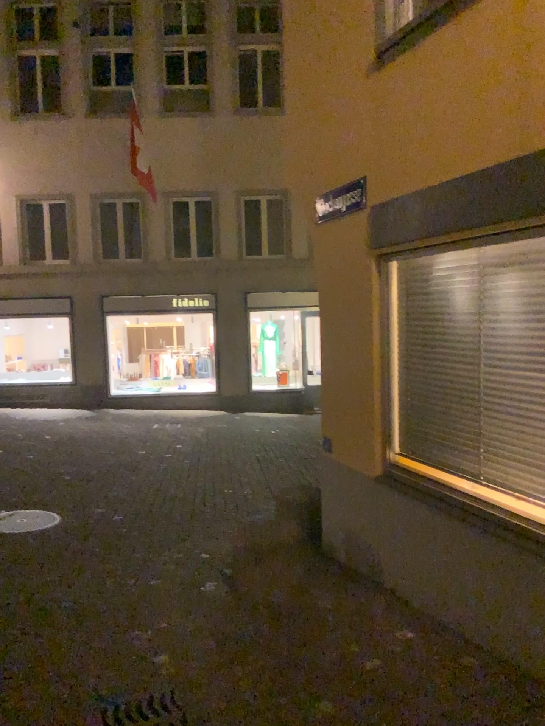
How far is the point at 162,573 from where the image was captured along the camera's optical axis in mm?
4570

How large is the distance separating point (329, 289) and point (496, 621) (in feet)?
8.52

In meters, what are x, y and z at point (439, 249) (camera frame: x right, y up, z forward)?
(0.96, 0.60, 3.43)

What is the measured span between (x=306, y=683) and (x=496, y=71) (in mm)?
3151

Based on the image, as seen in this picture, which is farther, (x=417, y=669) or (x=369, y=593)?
(x=369, y=593)

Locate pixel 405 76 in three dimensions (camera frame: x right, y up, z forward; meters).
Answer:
(0.81, 1.67, 3.63)

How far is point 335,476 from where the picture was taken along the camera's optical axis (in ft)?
15.7

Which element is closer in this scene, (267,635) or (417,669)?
(417,669)

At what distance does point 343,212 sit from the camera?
4500 millimetres

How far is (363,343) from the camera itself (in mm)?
4238

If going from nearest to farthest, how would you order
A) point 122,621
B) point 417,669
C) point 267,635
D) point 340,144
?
point 417,669 → point 267,635 → point 122,621 → point 340,144

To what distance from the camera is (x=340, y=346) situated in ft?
15.4

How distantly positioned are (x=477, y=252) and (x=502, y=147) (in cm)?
54

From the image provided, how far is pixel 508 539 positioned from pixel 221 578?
2171 millimetres

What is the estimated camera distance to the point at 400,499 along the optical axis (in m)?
3.90

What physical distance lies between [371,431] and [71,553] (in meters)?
2.70

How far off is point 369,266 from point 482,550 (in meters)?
1.93

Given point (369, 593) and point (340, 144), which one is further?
point (340, 144)

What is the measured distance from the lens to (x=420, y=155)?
3.54 meters

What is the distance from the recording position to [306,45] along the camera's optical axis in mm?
4977

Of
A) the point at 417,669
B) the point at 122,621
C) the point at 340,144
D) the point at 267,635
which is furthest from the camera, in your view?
the point at 340,144

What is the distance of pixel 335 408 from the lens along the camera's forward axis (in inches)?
189

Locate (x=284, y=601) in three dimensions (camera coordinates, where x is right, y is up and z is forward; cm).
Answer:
(8, -160, 394)
